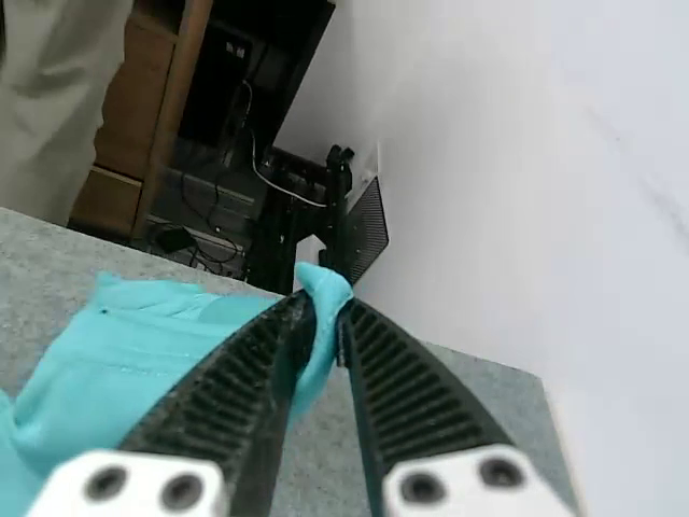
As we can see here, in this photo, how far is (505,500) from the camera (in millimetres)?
72

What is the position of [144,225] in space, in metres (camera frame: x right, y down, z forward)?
(-0.571, -0.076, 1.442)

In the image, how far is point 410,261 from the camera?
1134mm

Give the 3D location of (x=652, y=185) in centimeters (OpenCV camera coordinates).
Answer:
(39.5, -8.2, 61.6)

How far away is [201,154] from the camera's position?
1.862 m

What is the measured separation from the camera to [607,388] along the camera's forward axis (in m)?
0.584

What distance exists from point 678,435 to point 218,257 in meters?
1.310

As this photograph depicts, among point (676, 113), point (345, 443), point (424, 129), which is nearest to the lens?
point (345, 443)

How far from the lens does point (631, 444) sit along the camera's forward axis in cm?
53.6

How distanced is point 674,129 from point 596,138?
0.122 meters

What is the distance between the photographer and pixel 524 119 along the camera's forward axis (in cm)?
89.7

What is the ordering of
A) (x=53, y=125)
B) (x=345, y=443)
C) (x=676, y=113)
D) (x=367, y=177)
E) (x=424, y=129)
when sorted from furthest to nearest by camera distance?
(x=367, y=177)
(x=424, y=129)
(x=53, y=125)
(x=676, y=113)
(x=345, y=443)

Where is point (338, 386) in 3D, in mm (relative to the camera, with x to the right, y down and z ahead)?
(0, 134, 487)

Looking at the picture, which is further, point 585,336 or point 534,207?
point 534,207

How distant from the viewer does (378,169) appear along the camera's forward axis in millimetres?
1486

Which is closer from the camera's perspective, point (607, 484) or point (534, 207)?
point (607, 484)

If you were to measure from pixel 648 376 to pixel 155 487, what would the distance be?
0.610 m

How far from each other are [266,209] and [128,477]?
1.662 m

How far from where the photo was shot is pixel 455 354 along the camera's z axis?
0.597m

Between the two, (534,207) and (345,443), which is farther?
(534,207)

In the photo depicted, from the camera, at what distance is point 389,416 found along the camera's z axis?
0.302 feet

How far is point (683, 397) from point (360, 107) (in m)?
1.400

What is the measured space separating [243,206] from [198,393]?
5.626 ft
